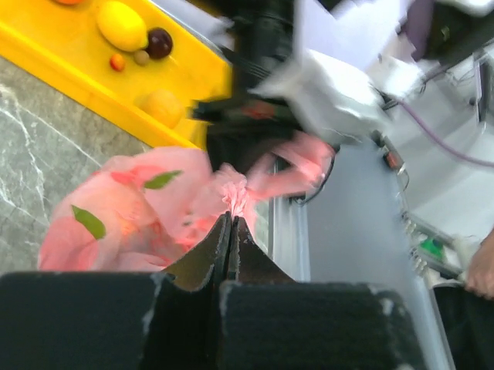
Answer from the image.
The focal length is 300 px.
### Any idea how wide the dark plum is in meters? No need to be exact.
0.04 m

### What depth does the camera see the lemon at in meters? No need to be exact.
0.48 m

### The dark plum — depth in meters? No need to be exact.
0.53 m

